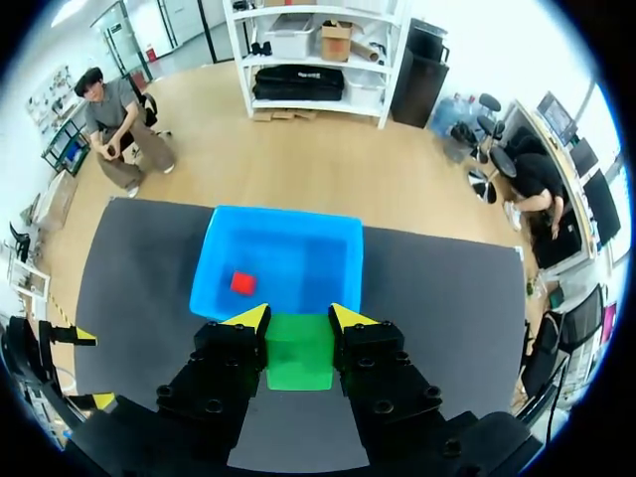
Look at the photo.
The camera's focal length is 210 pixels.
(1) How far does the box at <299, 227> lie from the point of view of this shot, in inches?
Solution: about 12.9 in
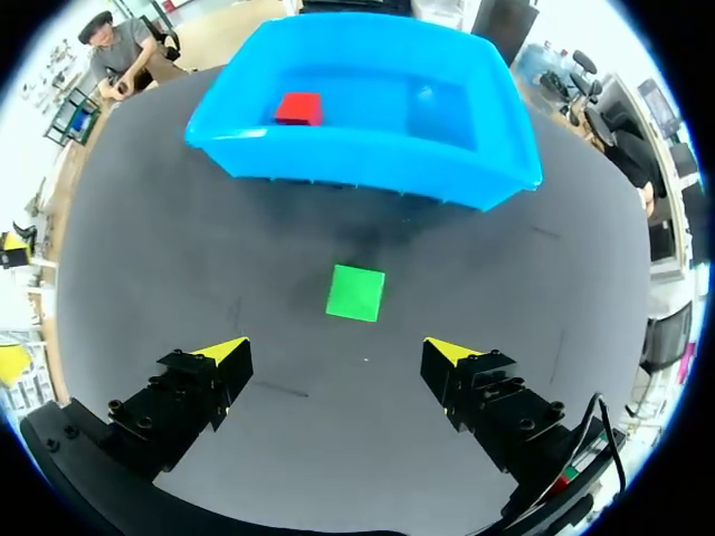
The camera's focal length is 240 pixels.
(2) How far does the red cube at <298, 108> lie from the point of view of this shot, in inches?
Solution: about 6.0 in
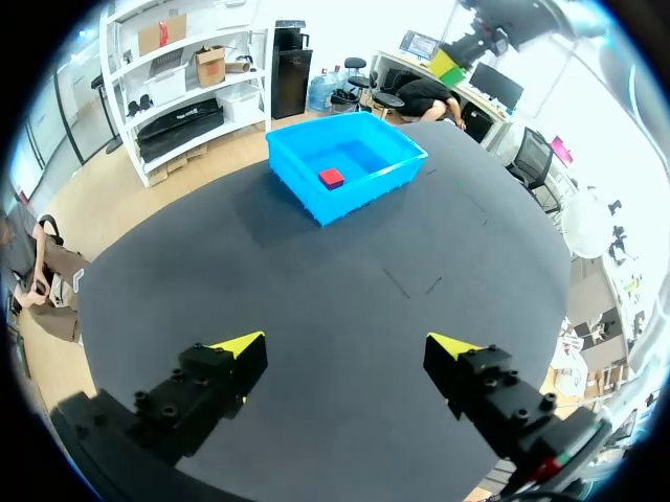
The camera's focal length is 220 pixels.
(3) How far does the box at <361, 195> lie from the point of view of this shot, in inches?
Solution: about 12.1 in
